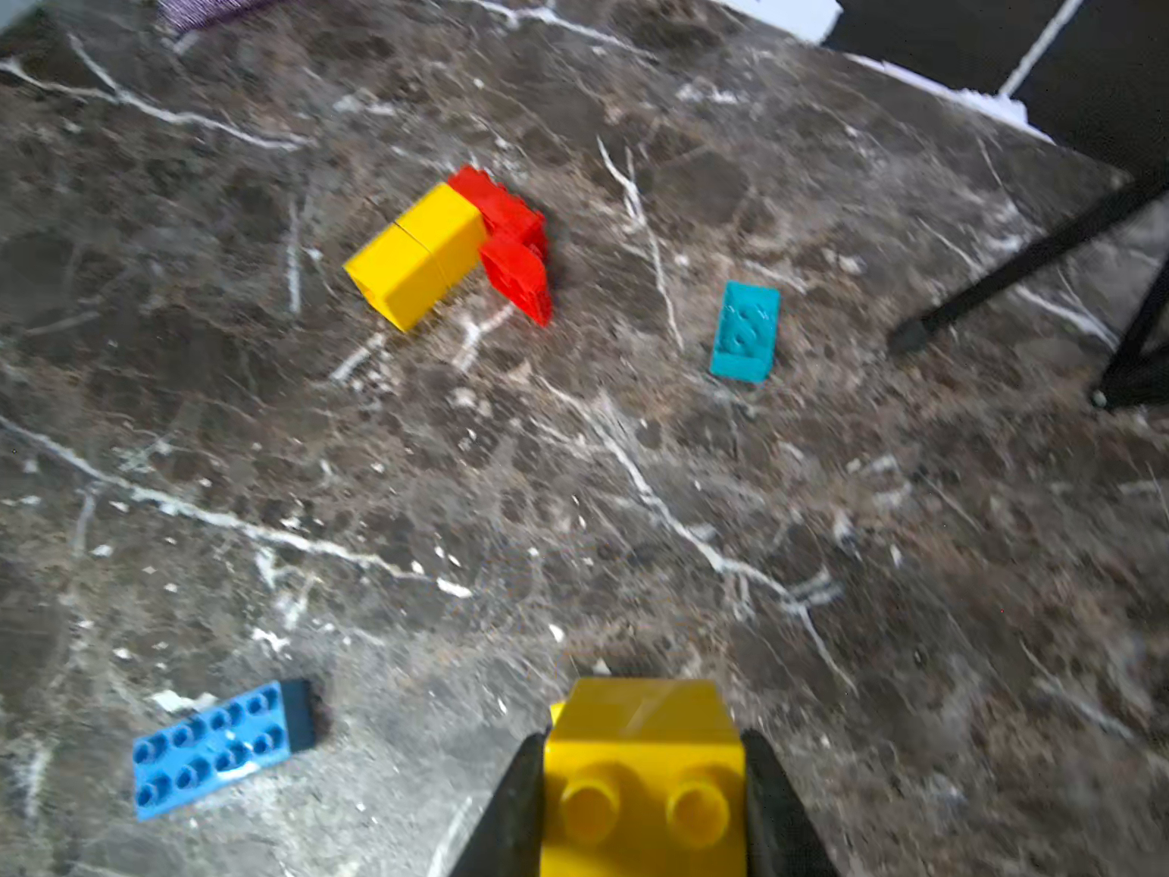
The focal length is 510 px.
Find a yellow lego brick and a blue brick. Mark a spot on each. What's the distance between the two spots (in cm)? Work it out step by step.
Yellow lego brick: at (644, 841), depth ≈ 7.8 cm
Blue brick: at (240, 737), depth ≈ 22.6 cm
Gap in the image plane ≈ 18.6 cm
Depth gap = 22.6 - 7.8 = 14.8 cm
Total distance = sqrt(gap in the image plane^2 + depth gap^2) = sqrt(18.6^2 + 14.8^2) = 23.8 cm
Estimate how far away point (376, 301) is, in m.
0.294
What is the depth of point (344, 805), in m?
0.234
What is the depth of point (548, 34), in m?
0.398
